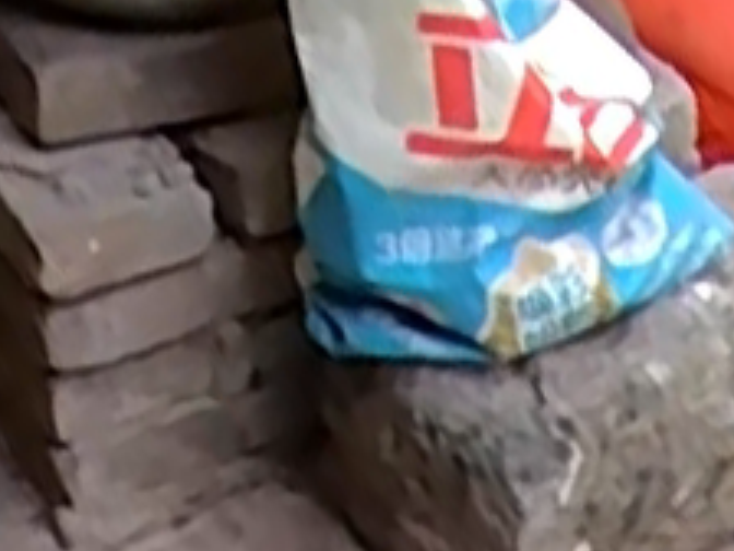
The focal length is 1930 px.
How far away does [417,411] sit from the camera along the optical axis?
3.704ft

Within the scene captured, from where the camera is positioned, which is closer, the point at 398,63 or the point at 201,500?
the point at 398,63

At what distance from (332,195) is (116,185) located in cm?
12.9

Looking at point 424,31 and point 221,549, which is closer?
point 424,31

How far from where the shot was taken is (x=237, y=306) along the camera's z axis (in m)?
1.206

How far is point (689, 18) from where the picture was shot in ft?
4.366

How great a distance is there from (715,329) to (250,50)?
12.72 inches

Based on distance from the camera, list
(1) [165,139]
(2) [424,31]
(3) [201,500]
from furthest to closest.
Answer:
(3) [201,500]
(1) [165,139]
(2) [424,31]

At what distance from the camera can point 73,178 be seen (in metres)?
1.124

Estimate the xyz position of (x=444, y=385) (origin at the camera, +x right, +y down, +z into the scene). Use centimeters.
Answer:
(4.4, 6.3, 111.1)

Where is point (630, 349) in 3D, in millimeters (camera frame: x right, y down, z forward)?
(154, 43, 1129)

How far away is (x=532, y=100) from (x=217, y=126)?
0.229 m

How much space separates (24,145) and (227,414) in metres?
0.228

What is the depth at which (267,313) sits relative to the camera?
1214 mm

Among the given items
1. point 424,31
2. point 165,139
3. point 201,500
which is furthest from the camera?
point 201,500

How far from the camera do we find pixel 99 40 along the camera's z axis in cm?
112.3

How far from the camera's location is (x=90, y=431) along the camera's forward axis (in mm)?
1225

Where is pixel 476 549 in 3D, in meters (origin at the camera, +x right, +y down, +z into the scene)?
(0.063, 0.158, 1.116)

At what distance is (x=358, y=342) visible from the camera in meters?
1.119

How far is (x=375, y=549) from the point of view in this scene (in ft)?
4.012

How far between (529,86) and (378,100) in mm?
85

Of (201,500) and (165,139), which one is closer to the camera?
(165,139)

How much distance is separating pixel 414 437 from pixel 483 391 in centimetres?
6.2
